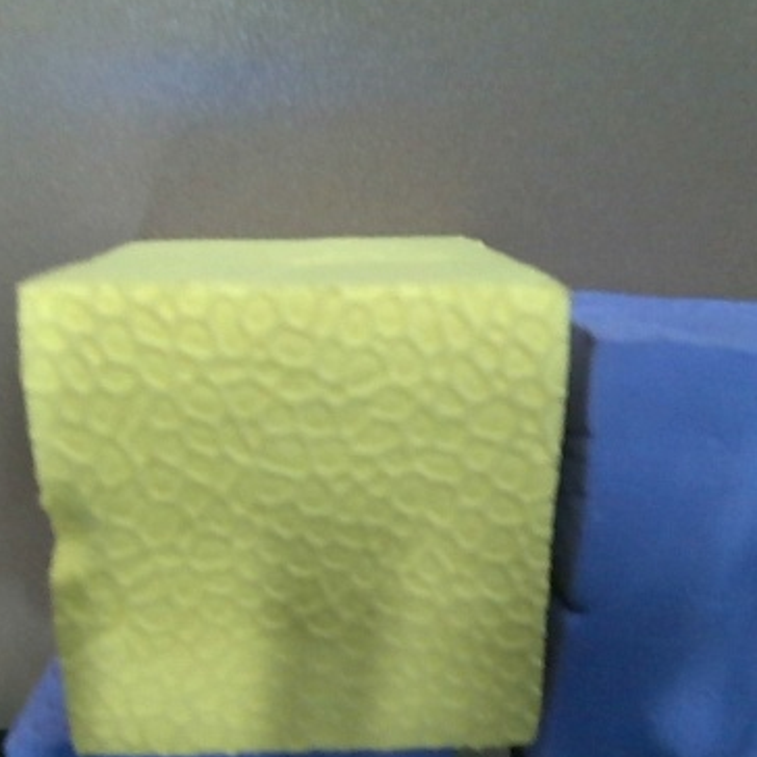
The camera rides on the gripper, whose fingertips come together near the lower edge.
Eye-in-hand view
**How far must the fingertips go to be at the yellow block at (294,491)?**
About 3.7 inches.

